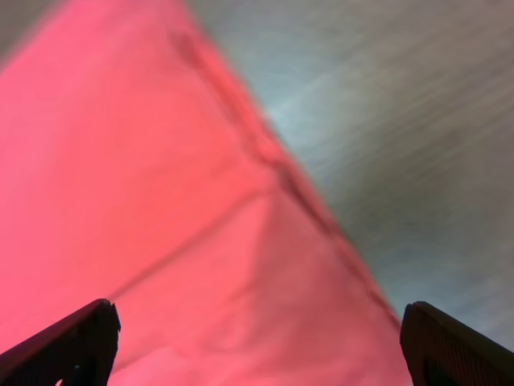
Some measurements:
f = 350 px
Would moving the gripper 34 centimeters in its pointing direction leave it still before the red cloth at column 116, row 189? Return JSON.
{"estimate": false}
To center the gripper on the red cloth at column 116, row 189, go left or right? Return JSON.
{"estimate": "left"}
